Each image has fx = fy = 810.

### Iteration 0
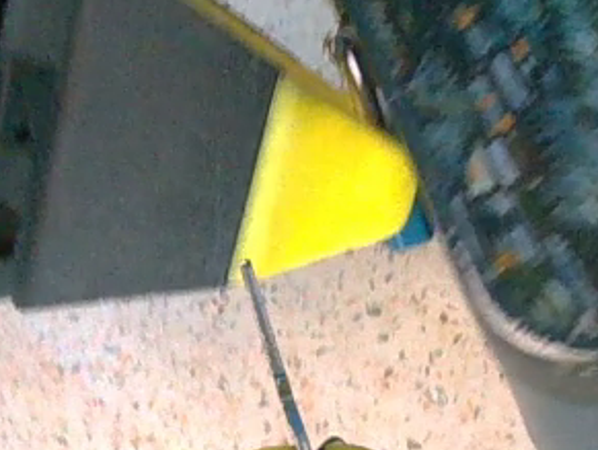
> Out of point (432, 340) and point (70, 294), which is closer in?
point (70, 294)
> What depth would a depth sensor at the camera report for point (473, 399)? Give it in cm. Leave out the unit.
19.8
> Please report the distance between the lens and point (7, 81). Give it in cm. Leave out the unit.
12.7
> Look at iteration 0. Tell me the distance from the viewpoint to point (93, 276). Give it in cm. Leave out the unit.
13.0

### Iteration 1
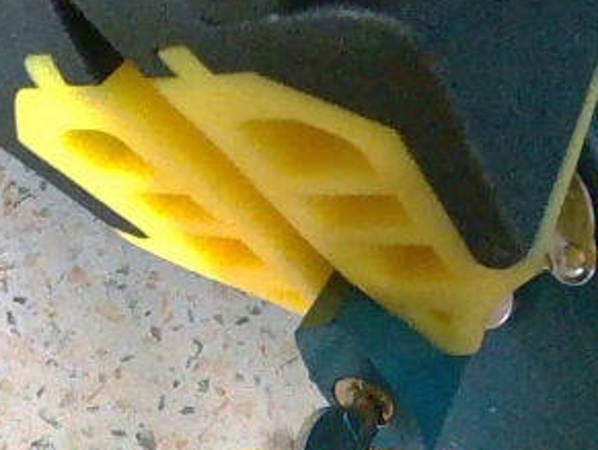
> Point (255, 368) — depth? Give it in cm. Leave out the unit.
16.7
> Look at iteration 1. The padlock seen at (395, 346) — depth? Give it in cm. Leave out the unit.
10.1

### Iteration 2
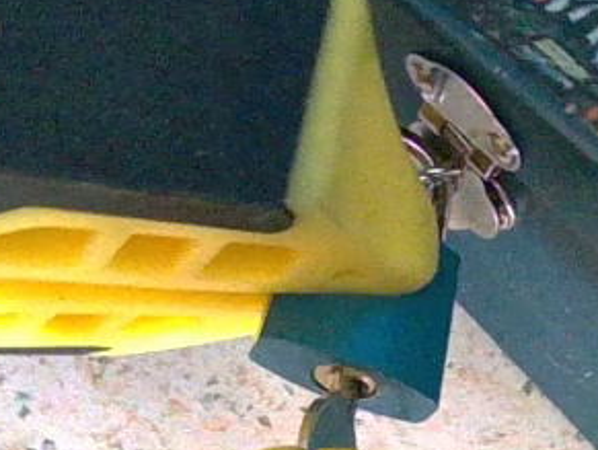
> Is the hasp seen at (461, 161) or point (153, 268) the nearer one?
point (153, 268)
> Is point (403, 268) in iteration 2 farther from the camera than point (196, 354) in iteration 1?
no
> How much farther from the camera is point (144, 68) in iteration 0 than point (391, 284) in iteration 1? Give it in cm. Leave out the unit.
2.9

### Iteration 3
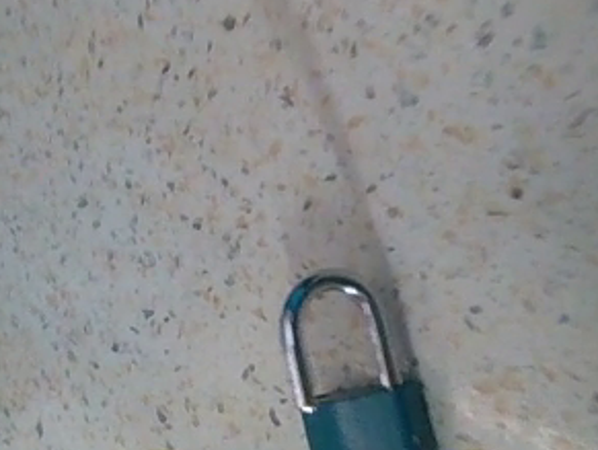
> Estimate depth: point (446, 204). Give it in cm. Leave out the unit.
14.5
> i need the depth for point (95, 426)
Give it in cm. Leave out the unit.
22.3
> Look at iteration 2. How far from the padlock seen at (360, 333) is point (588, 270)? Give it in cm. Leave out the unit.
3.7
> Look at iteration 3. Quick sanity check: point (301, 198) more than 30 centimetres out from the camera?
no
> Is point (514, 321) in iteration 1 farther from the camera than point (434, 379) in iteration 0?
no
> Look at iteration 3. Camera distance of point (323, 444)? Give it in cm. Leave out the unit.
15.3
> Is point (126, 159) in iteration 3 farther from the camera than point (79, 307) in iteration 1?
yes
